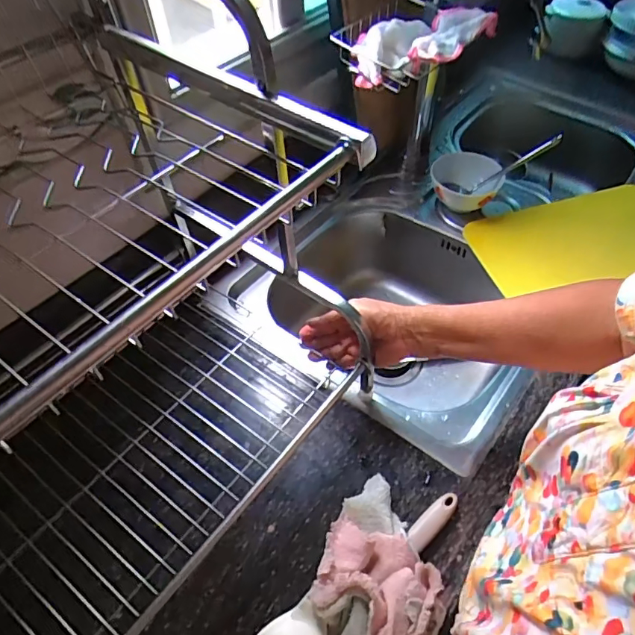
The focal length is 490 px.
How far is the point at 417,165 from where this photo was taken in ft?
2.87

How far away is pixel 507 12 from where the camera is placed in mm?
829

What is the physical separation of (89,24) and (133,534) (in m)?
0.45

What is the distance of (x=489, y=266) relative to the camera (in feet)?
2.55

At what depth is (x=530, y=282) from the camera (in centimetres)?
78.9

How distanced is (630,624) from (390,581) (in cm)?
27.2

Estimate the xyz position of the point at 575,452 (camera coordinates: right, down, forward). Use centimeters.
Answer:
(15.4, 8.1, 28.3)

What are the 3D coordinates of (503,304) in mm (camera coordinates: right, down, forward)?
(176, -12, 457)

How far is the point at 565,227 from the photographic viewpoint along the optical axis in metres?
0.78

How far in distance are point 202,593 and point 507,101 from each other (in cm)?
100.2

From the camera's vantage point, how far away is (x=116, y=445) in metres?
0.52

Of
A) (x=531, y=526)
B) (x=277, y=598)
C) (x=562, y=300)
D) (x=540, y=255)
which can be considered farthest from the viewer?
(x=540, y=255)

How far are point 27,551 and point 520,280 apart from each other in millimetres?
731

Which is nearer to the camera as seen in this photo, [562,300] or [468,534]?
[562,300]

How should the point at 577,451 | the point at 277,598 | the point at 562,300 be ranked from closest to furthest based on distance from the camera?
the point at 577,451 < the point at 562,300 < the point at 277,598

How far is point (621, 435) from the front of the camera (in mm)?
254

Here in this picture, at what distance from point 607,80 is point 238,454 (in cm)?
99.3

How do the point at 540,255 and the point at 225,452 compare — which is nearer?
the point at 225,452

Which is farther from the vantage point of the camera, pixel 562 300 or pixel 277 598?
pixel 277 598

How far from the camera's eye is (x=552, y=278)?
2.589 ft

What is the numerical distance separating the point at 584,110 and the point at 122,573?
43.04 inches

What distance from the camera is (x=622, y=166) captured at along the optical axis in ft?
3.40

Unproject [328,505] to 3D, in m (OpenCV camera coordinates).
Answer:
(0.012, 0.199, 0.514)
